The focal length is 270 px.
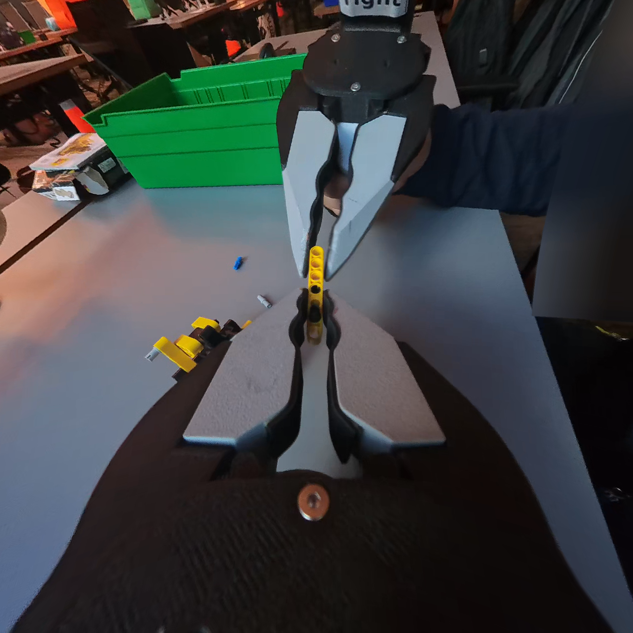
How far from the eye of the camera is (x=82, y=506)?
6.47 inches

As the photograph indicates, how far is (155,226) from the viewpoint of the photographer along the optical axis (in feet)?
1.174

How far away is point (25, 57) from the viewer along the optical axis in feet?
10.360

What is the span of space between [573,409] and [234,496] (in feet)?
1.292

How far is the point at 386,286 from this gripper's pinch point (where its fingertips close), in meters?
0.110

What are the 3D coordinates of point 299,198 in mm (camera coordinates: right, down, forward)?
(-10, -67, 150)

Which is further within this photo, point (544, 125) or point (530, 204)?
point (530, 204)

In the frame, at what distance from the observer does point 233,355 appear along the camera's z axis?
0.089m

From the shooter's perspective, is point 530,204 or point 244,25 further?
point 244,25

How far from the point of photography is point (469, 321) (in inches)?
8.20

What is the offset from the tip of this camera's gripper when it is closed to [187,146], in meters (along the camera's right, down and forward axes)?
(-0.172, -0.211, 0.200)

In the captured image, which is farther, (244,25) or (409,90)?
(244,25)

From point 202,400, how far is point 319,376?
0.424 feet

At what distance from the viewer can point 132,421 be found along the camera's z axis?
0.636 ft

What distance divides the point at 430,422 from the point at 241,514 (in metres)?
0.048

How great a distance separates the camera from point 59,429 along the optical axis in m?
0.197

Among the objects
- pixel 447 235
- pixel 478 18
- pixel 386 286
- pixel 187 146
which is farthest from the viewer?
pixel 478 18

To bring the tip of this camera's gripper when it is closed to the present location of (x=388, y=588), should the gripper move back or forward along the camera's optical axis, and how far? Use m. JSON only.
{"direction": "back", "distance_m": 0.112}

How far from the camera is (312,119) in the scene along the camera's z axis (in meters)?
0.160

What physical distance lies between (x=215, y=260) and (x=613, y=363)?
18.86 inches

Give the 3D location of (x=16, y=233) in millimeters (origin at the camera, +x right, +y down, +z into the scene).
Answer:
(-446, -124, 394)

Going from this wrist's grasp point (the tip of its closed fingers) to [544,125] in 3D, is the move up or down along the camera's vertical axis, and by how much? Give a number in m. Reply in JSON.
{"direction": "up", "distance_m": 0.164}

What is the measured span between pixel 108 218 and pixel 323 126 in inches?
15.06

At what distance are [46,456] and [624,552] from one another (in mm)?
444

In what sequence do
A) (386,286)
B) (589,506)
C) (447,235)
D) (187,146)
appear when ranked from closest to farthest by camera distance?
(589,506)
(386,286)
(447,235)
(187,146)

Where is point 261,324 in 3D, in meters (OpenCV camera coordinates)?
(-0.021, 0.003, 0.103)

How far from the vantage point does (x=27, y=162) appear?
2.921 m
